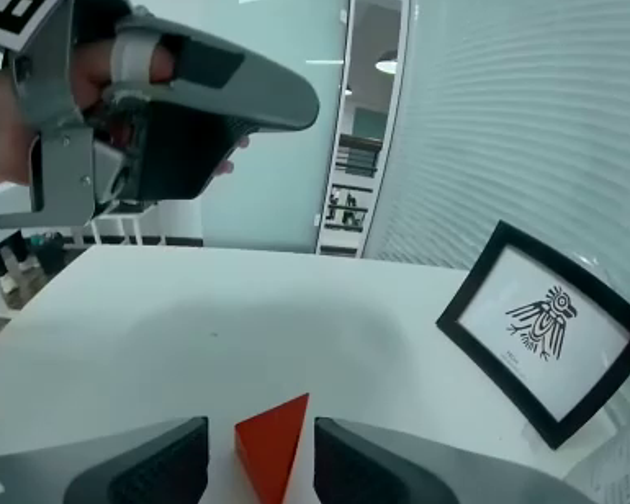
Prompt: Which of pixel <282, 211> and pixel <97, 424> is at the greater distance from the camera?
Response: Pixel <282, 211>

Prompt: Pick the farther one: pixel <367, 364> or pixel <143, 239>.
Response: Pixel <143, 239>

Prompt: i need the depth for pixel <442, 149>
Answer in centimetres.
Response: Around 58.2 cm

